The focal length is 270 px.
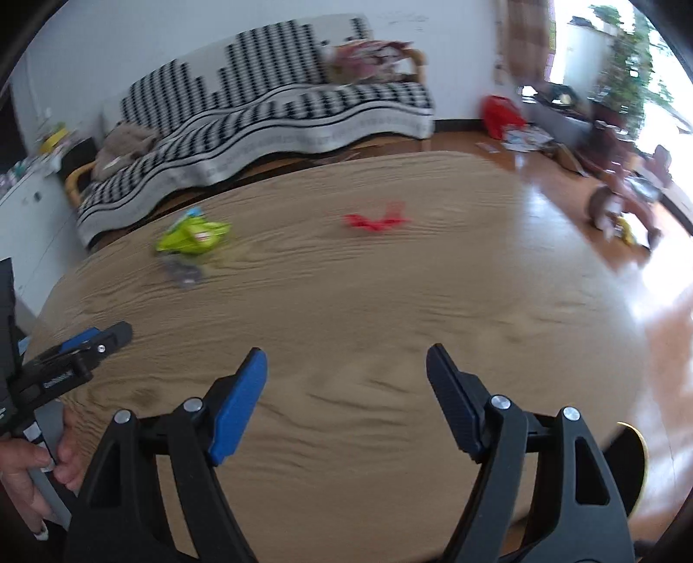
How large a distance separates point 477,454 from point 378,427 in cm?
12.6

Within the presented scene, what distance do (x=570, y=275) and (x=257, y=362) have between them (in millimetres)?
321

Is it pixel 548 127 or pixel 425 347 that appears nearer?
pixel 425 347

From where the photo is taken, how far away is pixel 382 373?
19.7 cm

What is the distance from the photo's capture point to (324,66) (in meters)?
1.012

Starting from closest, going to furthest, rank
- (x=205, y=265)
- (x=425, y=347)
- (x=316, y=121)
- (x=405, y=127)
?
1. (x=425, y=347)
2. (x=205, y=265)
3. (x=316, y=121)
4. (x=405, y=127)

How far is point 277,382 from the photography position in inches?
7.91

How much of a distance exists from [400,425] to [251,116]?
0.999 m

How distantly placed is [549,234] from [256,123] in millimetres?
898

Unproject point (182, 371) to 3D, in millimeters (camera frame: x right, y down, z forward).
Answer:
(-161, 85, 212)

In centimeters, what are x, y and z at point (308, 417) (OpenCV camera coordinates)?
(-3.0, 10.0, 18.0)

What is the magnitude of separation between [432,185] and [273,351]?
31.0cm

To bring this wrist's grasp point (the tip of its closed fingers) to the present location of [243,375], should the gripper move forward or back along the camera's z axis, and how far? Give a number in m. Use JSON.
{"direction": "back", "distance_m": 0.040}

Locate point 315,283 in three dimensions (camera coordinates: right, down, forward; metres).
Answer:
(-0.032, -0.001, 0.264)

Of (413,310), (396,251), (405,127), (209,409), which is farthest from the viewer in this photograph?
(405,127)

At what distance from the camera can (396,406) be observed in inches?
7.02

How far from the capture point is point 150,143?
0.809m

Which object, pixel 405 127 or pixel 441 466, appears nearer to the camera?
pixel 441 466

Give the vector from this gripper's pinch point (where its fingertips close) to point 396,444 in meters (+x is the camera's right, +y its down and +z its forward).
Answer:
(0.033, 0.076, 0.030)

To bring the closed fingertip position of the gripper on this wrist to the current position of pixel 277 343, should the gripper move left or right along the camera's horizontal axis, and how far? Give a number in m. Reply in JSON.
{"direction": "left", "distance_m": 0.063}

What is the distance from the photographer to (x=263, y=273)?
284 mm

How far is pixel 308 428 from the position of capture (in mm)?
174

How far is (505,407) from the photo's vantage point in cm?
6.6

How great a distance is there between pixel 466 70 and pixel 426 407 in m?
2.146

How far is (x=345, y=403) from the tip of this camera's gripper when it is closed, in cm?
7.6

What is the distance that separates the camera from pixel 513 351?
189 mm

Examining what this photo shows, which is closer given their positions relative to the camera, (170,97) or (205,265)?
(205,265)
